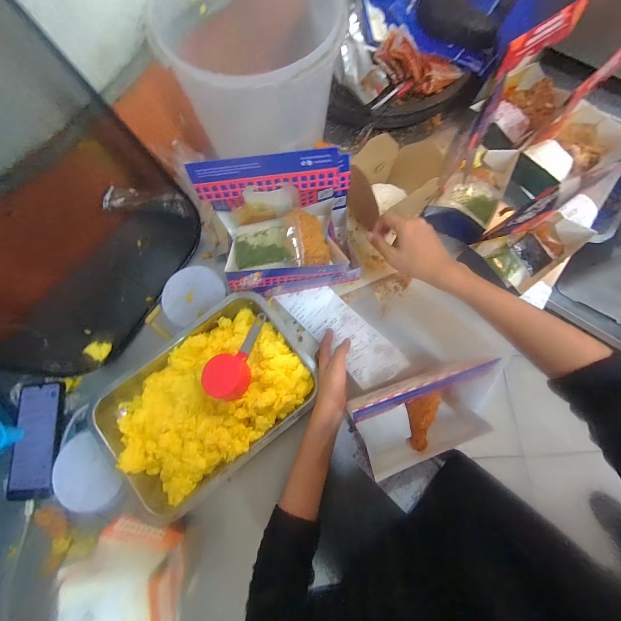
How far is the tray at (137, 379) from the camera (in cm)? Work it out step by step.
Opposite edges: (127, 478), (300, 343)
True size parallel to the image plane ≈ 33.8 cm
Size in the image = √((300 − 127)² + (478 − 343)²) = 219 px
Focal length ≈ 290 px
Distance = focal length × true size ÷ size in the image = 290 × 33.8 ÷ 219 = 44.8 cm
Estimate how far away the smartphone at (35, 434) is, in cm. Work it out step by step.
Opposite edges: (44, 382), (28, 499)
True size parallel to the image plane ≈ 18.9 cm
Size in the image = √((44 − 28)² + (499 − 382)²) = 118 px
Distance = focal length × true size ÷ size in the image = 290 × 18.9 ÷ 118 = 46.4 cm
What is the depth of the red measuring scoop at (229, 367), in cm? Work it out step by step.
Opposite edges: (259, 314), (237, 399)
True size parallel to the image plane ≈ 13.4 cm
Size in the image = √((259 − 237)² + (399 − 314)²) = 88 px
Distance = focal length × true size ÷ size in the image = 290 × 13.4 ÷ 88 = 44.2 cm
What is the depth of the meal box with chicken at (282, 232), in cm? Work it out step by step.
Opposite edges: (190, 182), (351, 163)
True size parallel to the image plane ≈ 23.1 cm
Size in the image = √((351 − 190)² + (182 − 163)²) = 162 px
Distance = focal length × true size ÷ size in the image = 290 × 23.1 ÷ 162 = 41.4 cm
